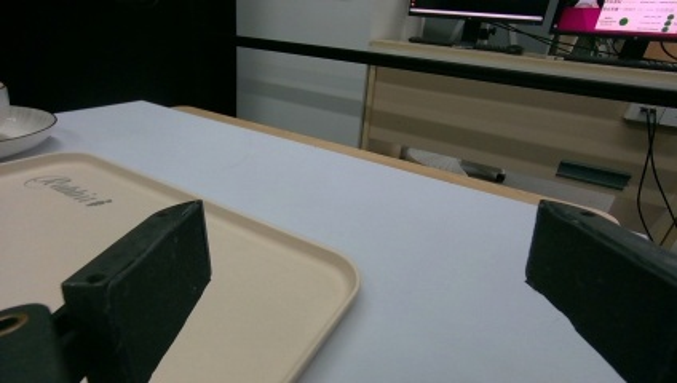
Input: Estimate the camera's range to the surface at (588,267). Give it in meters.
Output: 0.076 m.
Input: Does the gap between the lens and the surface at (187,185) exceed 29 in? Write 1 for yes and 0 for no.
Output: 0
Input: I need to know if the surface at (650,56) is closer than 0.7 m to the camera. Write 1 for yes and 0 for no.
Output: 0
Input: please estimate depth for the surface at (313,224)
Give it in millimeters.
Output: 317 mm.
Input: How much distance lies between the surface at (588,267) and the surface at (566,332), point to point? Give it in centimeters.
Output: 18.7 cm.
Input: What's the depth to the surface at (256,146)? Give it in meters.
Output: 0.499 m.
